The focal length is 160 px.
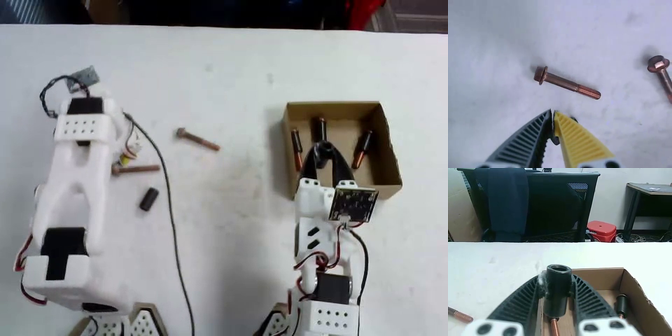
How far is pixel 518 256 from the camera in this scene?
1.398ft

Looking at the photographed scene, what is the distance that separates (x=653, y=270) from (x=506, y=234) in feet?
1.578

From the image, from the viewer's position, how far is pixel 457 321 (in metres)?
0.256

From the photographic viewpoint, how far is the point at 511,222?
0.547m

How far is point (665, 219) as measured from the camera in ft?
9.740

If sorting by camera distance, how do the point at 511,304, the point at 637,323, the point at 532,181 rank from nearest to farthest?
the point at 511,304 → the point at 637,323 → the point at 532,181

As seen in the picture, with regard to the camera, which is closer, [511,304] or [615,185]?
[511,304]

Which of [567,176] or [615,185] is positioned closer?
[567,176]

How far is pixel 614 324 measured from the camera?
0.076 meters

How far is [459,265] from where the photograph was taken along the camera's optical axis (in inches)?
14.89

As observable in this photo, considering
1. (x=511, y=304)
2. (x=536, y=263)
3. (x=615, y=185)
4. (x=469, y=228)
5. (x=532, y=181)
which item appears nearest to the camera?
(x=511, y=304)

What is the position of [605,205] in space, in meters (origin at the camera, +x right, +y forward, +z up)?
(0.770, 2.833, 0.838)

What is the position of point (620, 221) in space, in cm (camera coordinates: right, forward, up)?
(112.0, 307.1, 58.2)

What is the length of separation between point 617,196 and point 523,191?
8.605 feet

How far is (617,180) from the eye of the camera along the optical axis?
2.645 metres

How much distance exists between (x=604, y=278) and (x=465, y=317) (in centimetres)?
25.1

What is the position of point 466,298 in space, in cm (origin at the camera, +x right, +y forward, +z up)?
(-18.0, 29.5, -8.7)

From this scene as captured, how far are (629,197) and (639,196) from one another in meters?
0.169

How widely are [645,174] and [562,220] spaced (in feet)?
8.517

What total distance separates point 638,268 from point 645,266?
0.029m

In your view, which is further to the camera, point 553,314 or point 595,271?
point 595,271

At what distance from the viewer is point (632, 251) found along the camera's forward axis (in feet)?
1.620

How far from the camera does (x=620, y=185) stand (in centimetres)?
269.0
